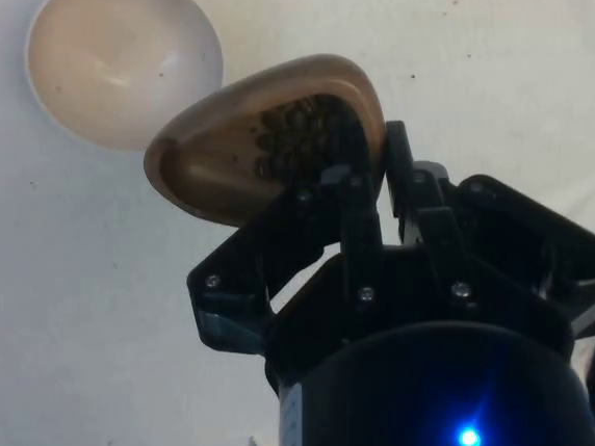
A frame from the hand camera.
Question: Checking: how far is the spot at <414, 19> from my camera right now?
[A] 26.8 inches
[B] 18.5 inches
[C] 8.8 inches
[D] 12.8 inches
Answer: [B] 18.5 inches

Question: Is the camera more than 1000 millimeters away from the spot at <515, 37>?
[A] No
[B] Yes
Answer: [A] No

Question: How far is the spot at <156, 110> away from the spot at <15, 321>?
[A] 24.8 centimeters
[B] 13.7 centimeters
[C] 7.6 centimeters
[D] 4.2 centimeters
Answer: [A] 24.8 centimeters

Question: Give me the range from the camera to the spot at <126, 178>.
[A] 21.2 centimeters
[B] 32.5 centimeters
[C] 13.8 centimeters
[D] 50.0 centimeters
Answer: [D] 50.0 centimeters

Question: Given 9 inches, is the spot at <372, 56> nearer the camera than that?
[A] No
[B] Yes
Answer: [A] No

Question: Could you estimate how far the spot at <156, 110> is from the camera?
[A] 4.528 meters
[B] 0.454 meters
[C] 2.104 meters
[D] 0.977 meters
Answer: [B] 0.454 meters

